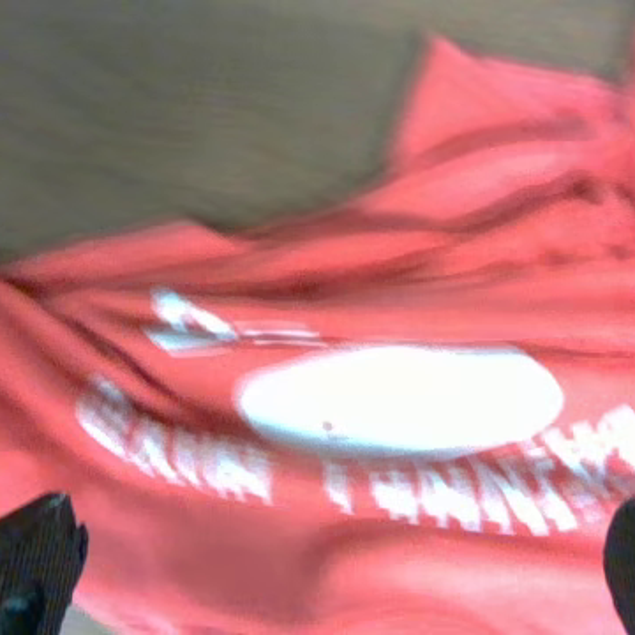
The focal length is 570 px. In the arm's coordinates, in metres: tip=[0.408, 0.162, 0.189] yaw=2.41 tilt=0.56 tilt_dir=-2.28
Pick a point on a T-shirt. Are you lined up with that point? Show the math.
T-shirt: pixel (350, 403)
Going straight down, the gripper lands at: (348, 437)
Error right in the picture ≈ 0.002 m
Error up in the picture ≈ 0.016 m
Picture right, in the arm's axes = (cos(yaw), sin(yaw)) = (cos(2.41), sin(2.41)) = (-0.744, 0.668)
Picture up, in the arm's axes = (-sin(yaw), cos(yaw)) = (-0.668, -0.744)
Move = error right × picture right + error up × picture up = 0.002 × (-0.744, 0.668) + 0.016 × (-0.668, -0.744) = (-0.012, -0.011) m
Target = tip + move = (0.408, 0.162) + (-0.012, -0.011) = (0.396, 0.151) m
Distance to move = √((-0.012)² + (-0.011)²) = 0.016 m
Lined up (within 0.02 m)? 0.016 < 0.02, so yes
